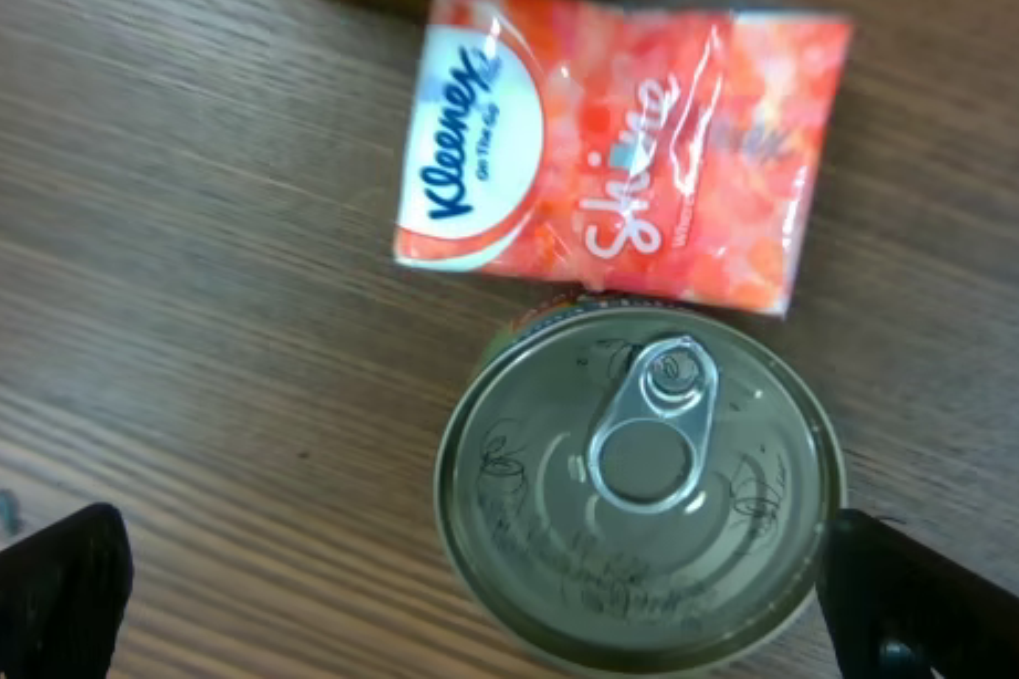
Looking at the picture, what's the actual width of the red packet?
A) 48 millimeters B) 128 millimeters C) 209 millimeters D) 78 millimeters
A)

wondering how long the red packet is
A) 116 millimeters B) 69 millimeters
B)

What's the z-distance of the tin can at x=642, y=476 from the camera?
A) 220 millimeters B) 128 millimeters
B)

